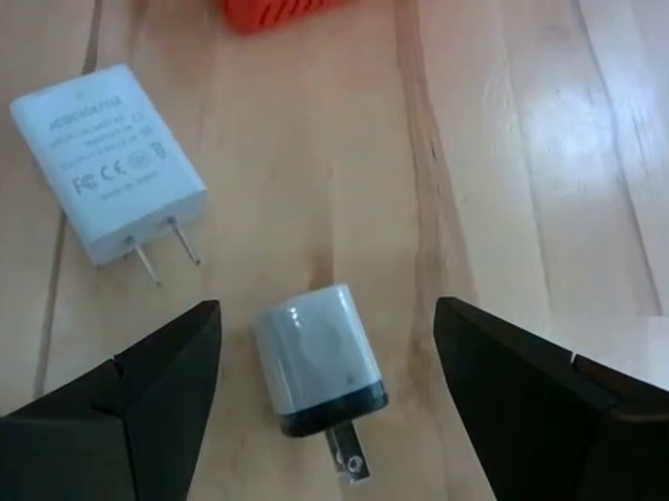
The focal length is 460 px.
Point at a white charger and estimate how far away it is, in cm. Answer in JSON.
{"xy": [109, 159], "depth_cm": 12.3}
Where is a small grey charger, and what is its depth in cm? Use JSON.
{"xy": [319, 358], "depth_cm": 12.3}
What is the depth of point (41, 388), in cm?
13.3
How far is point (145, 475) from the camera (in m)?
0.065
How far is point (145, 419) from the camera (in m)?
0.065
